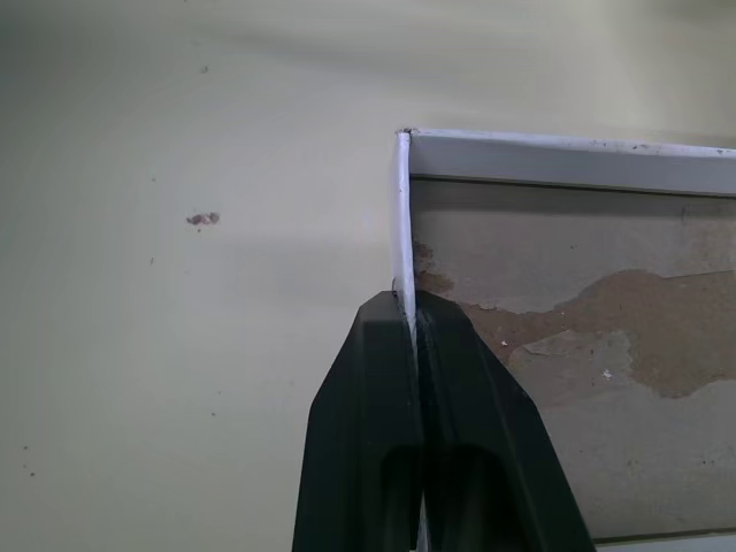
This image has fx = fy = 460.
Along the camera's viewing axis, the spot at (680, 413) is 4.4 inches out.
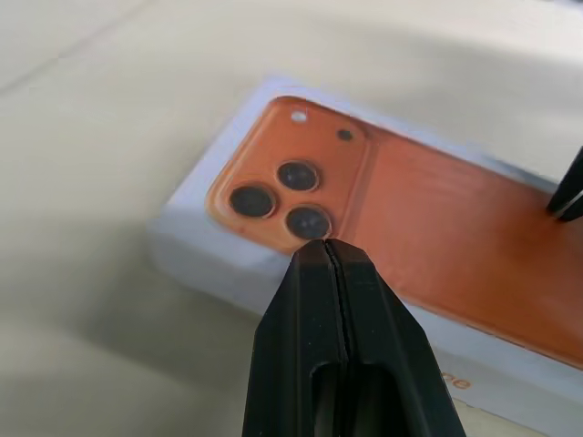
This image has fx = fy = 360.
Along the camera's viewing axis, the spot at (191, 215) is 4.1 inches out.
